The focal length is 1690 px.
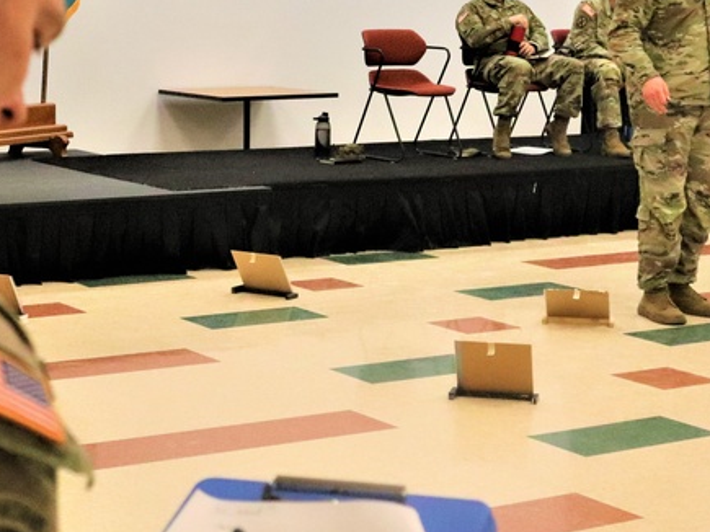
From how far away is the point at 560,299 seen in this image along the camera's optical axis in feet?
20.4

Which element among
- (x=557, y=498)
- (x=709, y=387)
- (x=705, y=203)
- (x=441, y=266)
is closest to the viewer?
(x=557, y=498)

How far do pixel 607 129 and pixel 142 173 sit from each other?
2928 millimetres

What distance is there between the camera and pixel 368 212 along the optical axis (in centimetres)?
799

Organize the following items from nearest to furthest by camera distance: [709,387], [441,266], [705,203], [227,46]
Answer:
[709,387] → [705,203] → [441,266] → [227,46]

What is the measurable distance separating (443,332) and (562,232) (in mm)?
2812

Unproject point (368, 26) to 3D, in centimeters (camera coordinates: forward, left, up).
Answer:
(1100, -8, 156)

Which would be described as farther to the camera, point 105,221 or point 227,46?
point 227,46

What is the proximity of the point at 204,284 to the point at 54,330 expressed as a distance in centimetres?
114

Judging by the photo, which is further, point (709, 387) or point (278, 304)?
point (278, 304)

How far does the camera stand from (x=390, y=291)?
22.5ft

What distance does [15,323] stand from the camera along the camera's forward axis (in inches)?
31.9

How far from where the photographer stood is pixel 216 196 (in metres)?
7.40

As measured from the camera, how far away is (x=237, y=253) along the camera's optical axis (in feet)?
22.1

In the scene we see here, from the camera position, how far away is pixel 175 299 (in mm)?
6582

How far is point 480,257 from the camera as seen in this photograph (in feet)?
26.0

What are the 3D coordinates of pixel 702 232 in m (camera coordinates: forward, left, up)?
(6.19, -1.25, 0.12)

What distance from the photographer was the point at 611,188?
885cm

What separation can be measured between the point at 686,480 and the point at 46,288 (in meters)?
3.41

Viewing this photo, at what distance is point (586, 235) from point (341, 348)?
3.36m

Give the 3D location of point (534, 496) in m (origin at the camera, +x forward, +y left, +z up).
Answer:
(3.99, -0.42, -0.54)

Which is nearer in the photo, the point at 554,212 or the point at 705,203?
the point at 705,203

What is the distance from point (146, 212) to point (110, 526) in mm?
3616
